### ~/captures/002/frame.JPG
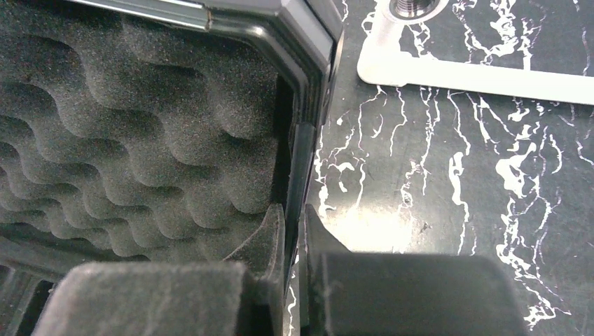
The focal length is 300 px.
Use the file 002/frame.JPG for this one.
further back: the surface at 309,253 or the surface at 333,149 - the surface at 333,149
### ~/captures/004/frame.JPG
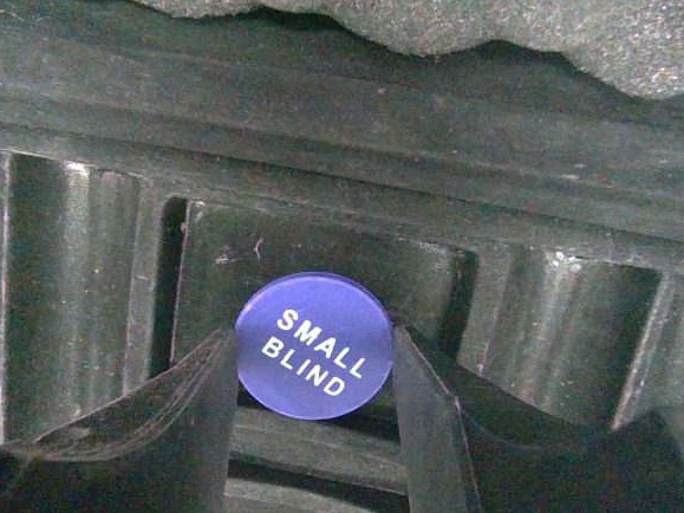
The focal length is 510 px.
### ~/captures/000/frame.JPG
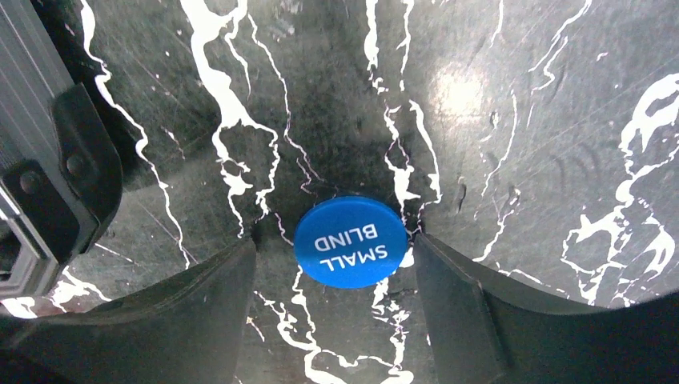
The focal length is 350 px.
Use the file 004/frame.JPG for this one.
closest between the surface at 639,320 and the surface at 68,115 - the surface at 68,115
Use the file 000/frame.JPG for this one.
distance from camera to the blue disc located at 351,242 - 144 millimeters
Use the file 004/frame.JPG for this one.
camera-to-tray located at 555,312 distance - 165 millimeters
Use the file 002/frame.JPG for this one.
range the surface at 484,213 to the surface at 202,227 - 261 millimeters
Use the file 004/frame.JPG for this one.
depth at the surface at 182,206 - 161 millimeters
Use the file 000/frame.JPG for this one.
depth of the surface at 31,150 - 87 millimeters
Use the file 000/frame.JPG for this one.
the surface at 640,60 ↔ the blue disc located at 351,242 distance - 118 millimeters
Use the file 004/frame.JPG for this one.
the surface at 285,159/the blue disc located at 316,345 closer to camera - the surface at 285,159
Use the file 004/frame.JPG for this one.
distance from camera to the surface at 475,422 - 75 millimeters
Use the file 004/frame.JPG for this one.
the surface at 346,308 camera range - 145 millimeters
